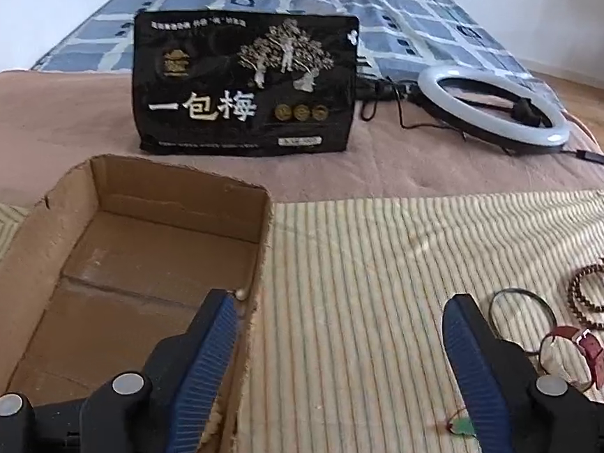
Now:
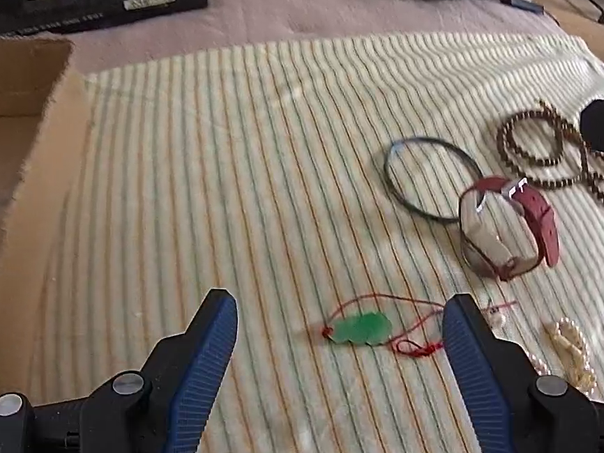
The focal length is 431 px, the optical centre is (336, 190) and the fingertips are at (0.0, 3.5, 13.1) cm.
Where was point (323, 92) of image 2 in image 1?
[445, 246]
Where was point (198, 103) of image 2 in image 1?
[352, 247]
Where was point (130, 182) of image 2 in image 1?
[305, 307]
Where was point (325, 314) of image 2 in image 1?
[447, 415]
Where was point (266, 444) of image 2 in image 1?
out of view
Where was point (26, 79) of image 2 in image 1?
[213, 206]
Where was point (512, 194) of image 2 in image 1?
[578, 341]
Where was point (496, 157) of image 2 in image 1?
[567, 305]
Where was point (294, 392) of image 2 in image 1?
out of view
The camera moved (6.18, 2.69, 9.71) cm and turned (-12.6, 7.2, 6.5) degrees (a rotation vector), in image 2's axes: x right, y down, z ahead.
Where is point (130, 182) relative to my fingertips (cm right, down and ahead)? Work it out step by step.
In image 1: (305, 307)
Lens distortion: too large to triangulate
Depth ≈ 22.9 cm
Right of the camera ≈ -11.9 cm
Down from the camera ≈ -0.4 cm
From the fingertips = (right, down, depth) − fingertips = (-11.9, -0.4, 22.9) − (0.0, 3.5, 13.1) = (-11.9, -3.9, 9.8) cm
Would the fingertips close on that exact spot? no
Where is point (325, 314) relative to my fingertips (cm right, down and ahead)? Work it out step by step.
In image 1: (447, 415)
Lens distortion: too large to triangulate
Depth ≈ 20.2 cm
Right of the camera ≈ -0.5 cm
Down from the camera ≈ 6.0 cm
From the fingertips = (right, down, depth) − fingertips = (-0.5, 6.0, 20.2) − (0.0, 3.5, 13.1) = (-0.5, 2.5, 7.1) cm
Would the fingertips close on that exact spot? no
